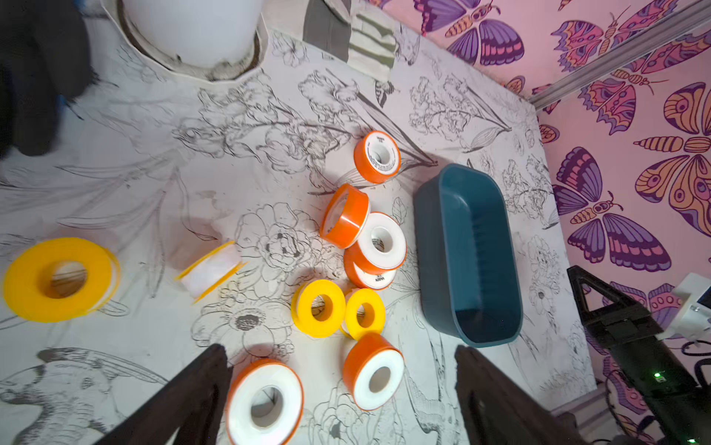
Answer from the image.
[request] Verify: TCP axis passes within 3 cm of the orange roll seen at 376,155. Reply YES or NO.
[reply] NO
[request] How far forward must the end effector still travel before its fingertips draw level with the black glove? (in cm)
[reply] 18.8 cm
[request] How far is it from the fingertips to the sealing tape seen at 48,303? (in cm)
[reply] 23.2 cm
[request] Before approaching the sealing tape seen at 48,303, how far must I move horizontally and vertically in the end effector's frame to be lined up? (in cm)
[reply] left 21.6 cm and down 4.6 cm
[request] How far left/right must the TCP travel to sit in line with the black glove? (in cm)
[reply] left 24.3 cm
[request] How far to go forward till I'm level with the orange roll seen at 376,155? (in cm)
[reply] 31.8 cm
